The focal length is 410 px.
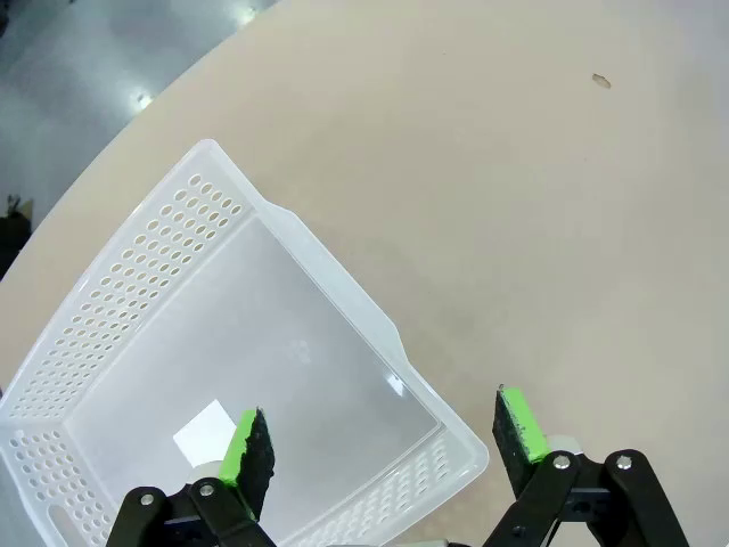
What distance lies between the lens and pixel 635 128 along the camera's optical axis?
0.859ft

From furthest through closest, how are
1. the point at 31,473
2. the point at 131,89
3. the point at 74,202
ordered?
the point at 131,89
the point at 74,202
the point at 31,473

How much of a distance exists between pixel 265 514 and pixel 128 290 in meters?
0.17

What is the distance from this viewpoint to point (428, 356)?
0.796 ft

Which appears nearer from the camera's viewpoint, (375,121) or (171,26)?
(375,121)

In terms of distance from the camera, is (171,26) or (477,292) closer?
(477,292)

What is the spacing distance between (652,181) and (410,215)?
19.5cm

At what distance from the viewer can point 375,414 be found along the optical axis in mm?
238

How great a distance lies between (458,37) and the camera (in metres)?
0.28

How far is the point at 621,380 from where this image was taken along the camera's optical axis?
0.23 m

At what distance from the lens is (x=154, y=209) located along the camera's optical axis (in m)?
0.20

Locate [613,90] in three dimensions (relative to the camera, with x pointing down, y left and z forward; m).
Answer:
(-0.159, -0.213, 0.269)

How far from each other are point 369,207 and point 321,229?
3.4cm

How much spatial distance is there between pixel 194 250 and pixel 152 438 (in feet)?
0.43

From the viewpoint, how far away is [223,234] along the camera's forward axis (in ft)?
0.84

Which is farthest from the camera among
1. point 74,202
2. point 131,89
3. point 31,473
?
point 131,89

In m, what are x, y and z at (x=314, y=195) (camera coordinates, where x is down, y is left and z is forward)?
(-0.057, 0.027, 0.266)

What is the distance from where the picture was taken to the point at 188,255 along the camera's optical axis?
24.6 centimetres

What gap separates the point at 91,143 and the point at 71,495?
4.843ft

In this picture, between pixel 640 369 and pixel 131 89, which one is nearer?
pixel 640 369

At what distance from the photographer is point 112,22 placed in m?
1.41

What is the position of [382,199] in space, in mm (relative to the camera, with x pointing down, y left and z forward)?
(-53, -17, 262)
